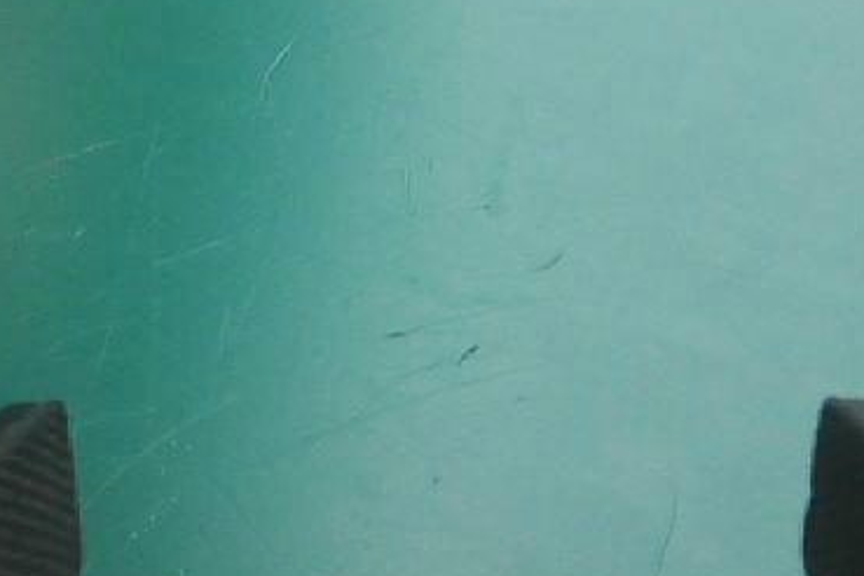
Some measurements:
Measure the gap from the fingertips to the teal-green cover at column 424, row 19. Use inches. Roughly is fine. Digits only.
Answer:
9
